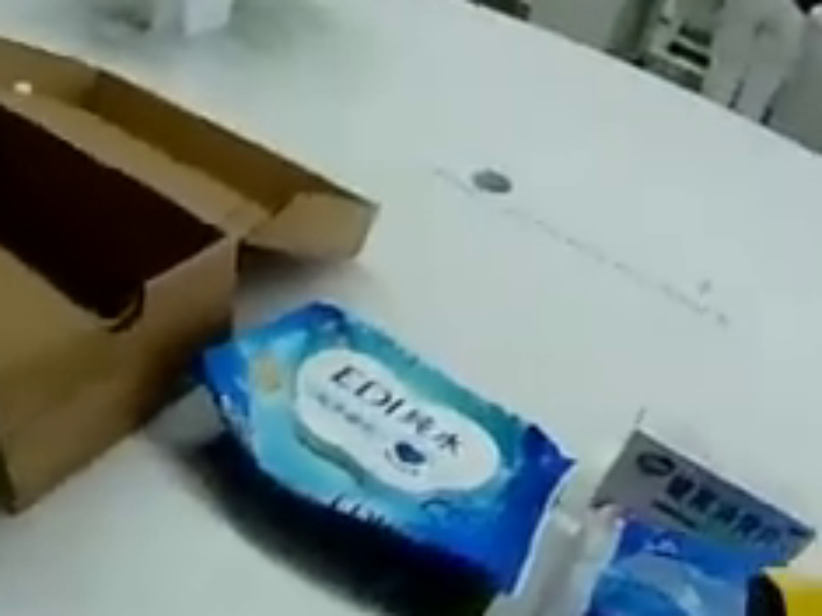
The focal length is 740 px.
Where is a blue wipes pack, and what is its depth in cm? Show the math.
Position in the image: (369, 435)
Edge pixels: (217, 347), (538, 525)
Span in the image = √((538 - 217)² + (525 - 347)²) = 367 px
Real span ≈ 17.5 cm
Distance = focal length · real span / span in the image = 740 · 17.5 / 367 = 35.3 cm
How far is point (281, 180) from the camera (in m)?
0.537
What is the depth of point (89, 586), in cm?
29.7
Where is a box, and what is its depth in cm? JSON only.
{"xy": [43, 225], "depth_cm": 46.9}
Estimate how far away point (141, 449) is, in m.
0.366
